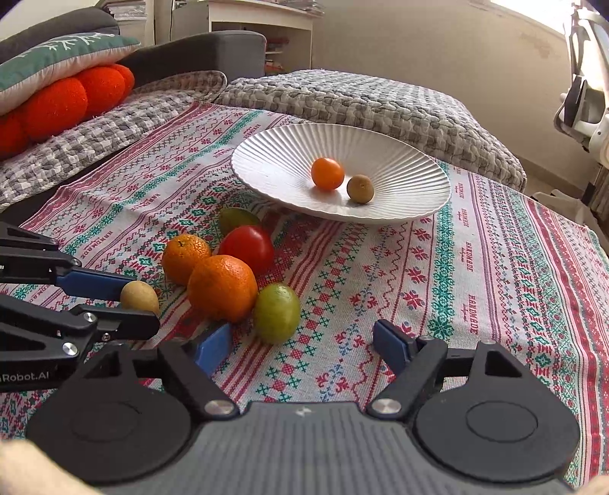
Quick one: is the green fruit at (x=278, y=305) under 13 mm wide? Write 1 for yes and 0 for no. 0
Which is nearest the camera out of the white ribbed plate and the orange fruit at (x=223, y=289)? The orange fruit.
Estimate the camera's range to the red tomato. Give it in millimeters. 180 mm.
